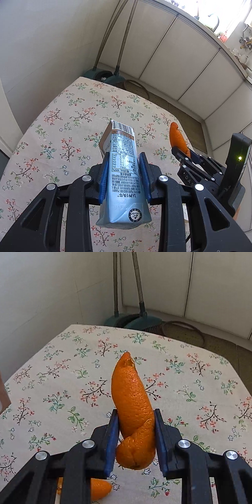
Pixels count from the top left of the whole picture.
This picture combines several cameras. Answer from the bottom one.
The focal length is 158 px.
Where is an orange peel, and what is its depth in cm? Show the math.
Pixel: (133, 409)
Endpoints: (117, 411), (153, 409)
Apparent size = √((153 - 117)² + (411 - 409)²) = 36 px
Physical size ≈ 2.5 cm
Depth = focal length × physical size / apparent size = 158 × 2.5 / 36 = 11.0 cm
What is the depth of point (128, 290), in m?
0.841
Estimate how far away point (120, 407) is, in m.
0.109
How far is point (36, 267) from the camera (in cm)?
34.5
